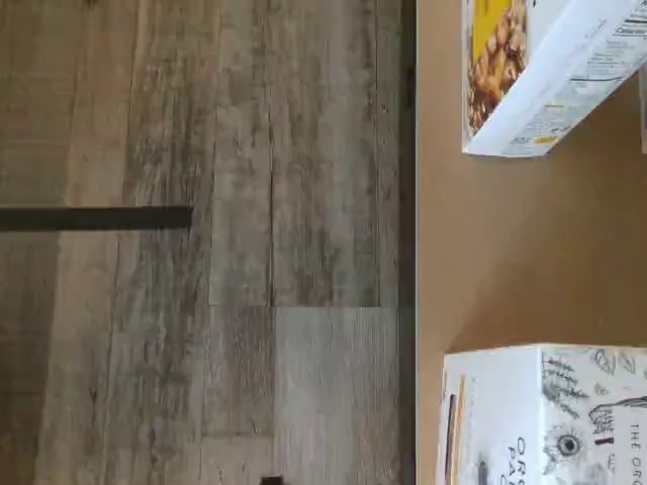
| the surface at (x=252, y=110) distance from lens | 50.1 centimeters. |
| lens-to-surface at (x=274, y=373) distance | 46.7 centimeters. |
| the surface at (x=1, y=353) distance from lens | 46.6 centimeters. |
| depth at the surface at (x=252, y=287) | 47.8 centimeters. |
